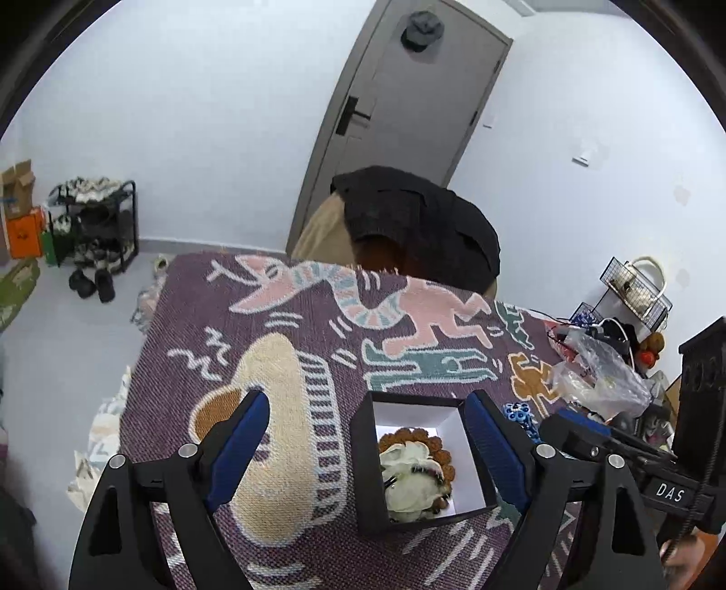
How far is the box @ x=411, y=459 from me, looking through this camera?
22cm

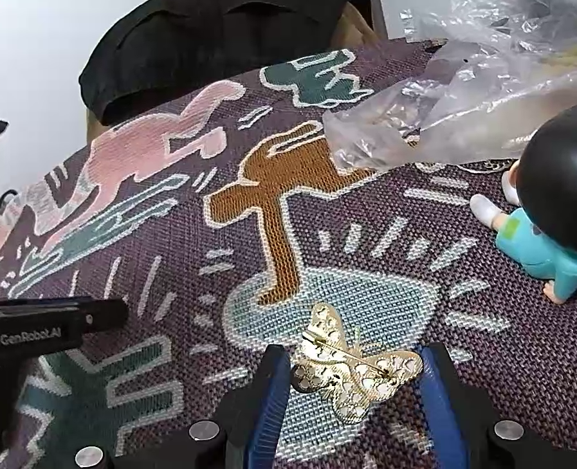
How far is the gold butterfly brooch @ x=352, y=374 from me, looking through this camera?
12cm

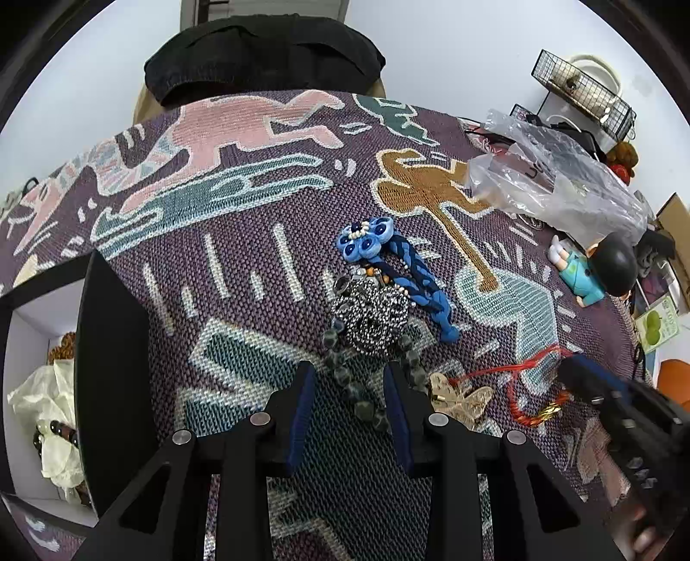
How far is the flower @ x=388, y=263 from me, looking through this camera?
17cm

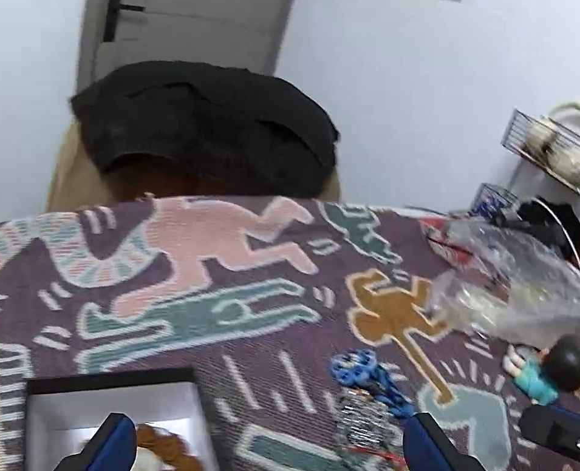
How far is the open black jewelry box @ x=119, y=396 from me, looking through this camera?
19cm

